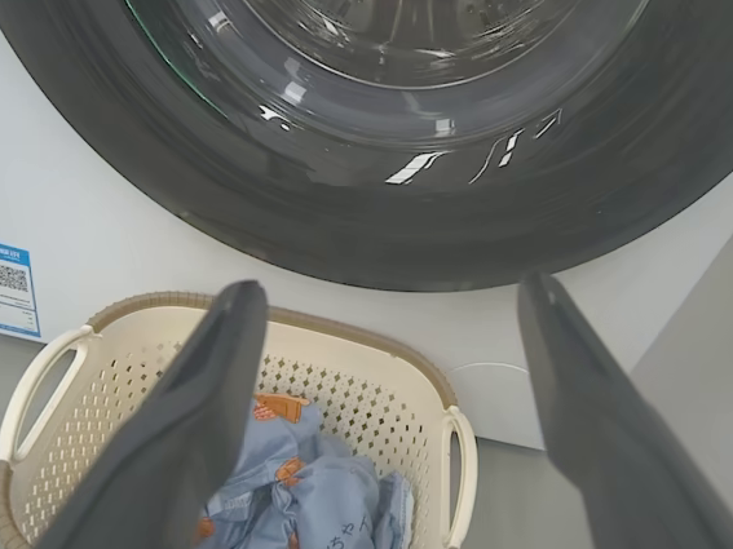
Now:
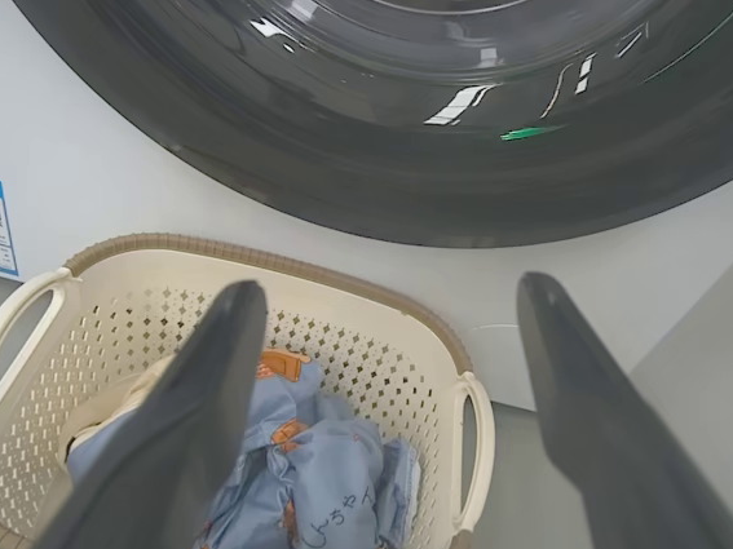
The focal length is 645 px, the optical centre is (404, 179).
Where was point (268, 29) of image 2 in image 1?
[264, 112]
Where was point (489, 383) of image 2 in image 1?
[473, 415]
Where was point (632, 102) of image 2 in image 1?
[574, 158]
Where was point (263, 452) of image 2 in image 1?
[267, 489]
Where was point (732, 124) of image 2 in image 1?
[658, 173]
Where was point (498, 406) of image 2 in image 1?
[481, 439]
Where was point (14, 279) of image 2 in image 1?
[38, 341]
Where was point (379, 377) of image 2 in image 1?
[374, 418]
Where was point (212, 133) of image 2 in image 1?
[217, 200]
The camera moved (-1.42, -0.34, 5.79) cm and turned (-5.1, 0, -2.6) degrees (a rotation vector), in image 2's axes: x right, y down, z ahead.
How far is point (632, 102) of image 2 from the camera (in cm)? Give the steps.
In image 1: (574, 158)
Lens distortion: small
Corrected for the turn = (574, 158) rotated by (5.1, 0, 2.6) degrees = (577, 108)
Parallax in x = 577 - 632 = -55 px
Pixels from centre = 577 - 404 = 173 px
Depth = (focal length * move right - pixels from centre * move ahead) / parallax = (645 * (-1.42) - 173 * 5.79) / (-55) = (-915.9 - 1001.67) / (-55) = -1917.57 / (-55) = 34.9 cm
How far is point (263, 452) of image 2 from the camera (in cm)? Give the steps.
In image 1: (267, 489)
Lens distortion: small
Corrected for the turn = (267, 489) rotated by (5.1, 0, 2.6) degrees = (260, 415)
Parallax in y = 415 - 452 = -37 px
Pixels from centre = 415 - 179 = 236 px
Depth = (focal length * move down - pixels from centre * move ahead) / parallax = (645 * (-0.34) - 236 * 5.79) / (-37) = (-219.3 - 1366.44) / (-37) = -1585.74 / (-37) = 42.9 cm
